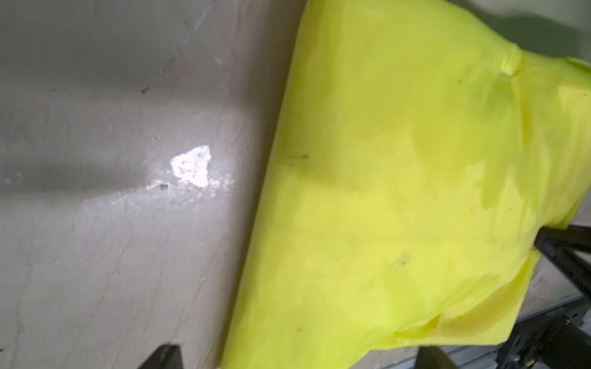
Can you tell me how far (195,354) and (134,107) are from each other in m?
0.127

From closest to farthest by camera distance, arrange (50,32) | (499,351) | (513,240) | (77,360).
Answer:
(50,32) < (77,360) < (513,240) < (499,351)

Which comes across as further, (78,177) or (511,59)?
(511,59)

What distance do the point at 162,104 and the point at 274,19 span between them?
5.2 centimetres

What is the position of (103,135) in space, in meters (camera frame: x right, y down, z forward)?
(-0.069, -0.017, 0.120)

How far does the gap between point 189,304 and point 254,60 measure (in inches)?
4.48

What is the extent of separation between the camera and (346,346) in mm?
185

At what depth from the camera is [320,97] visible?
123 mm

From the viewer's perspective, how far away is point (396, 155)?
0.143 m

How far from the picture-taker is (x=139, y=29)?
0.112 meters

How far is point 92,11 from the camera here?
10.5 cm

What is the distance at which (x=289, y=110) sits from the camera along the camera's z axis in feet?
0.422

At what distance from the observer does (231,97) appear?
13.4 centimetres

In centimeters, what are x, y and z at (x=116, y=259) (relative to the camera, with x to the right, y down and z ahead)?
(-7.4, 2.9, 14.1)

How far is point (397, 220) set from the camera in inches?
6.21

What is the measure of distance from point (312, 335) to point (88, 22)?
0.519 feet

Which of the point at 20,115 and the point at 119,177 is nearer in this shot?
the point at 20,115

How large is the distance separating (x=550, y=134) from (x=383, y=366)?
0.209 m

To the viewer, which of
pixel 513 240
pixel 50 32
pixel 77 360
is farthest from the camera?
pixel 513 240

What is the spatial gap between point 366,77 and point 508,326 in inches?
9.64

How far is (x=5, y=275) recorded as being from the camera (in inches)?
4.95

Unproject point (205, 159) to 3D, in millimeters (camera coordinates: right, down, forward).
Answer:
(-38, -10, 140)

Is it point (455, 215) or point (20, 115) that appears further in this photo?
point (455, 215)
